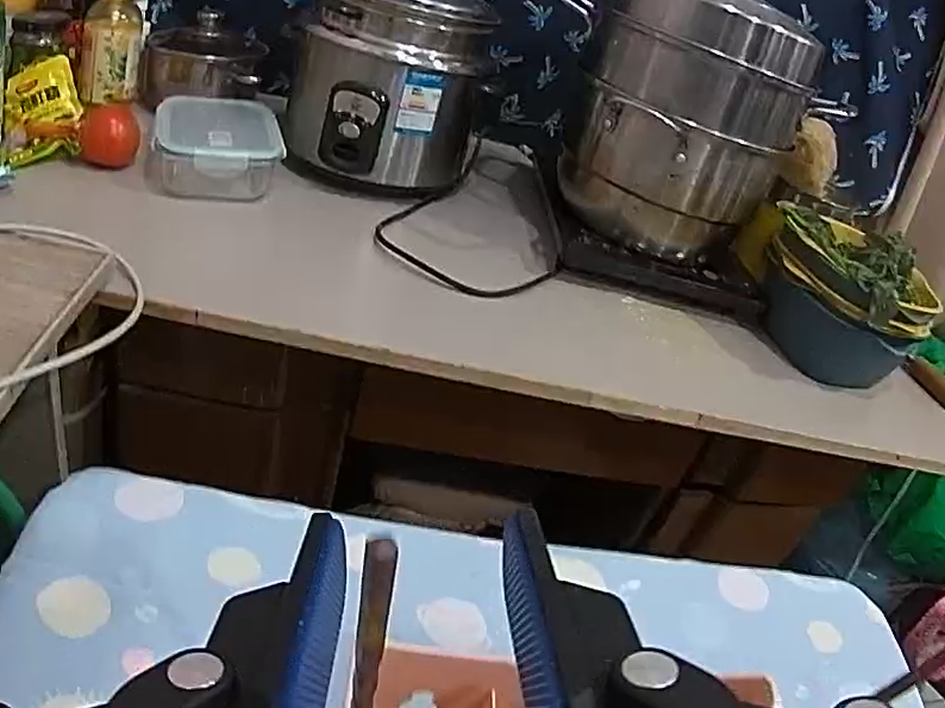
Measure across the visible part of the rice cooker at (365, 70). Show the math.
True size ≈ 22.5 cm
Edge pixels: (299, 54), (479, 99)
Size in pixels = √((479 - 299)² + (99 - 54)²) = 186 px
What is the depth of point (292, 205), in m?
0.831
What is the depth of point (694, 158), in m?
0.754
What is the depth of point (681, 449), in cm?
84.5
